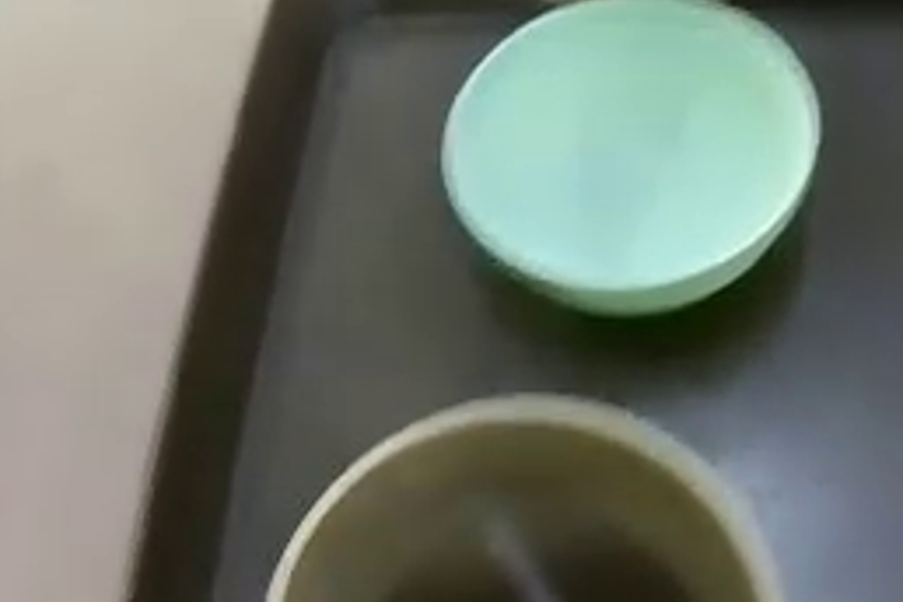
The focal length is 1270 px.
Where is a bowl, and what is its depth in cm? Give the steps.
Position in the image: (628, 155)
Edge pixels: (442, 154), (817, 154)
Span in pixels = 817 - 442 = 375 px
Actual span ≈ 11.4 cm
Distance = focal length * actual span / span in pixels = 1270 * 11.4 / 375 = 38.6 cm
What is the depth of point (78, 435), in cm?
41.8
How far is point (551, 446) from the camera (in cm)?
23.0
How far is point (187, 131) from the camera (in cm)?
48.6
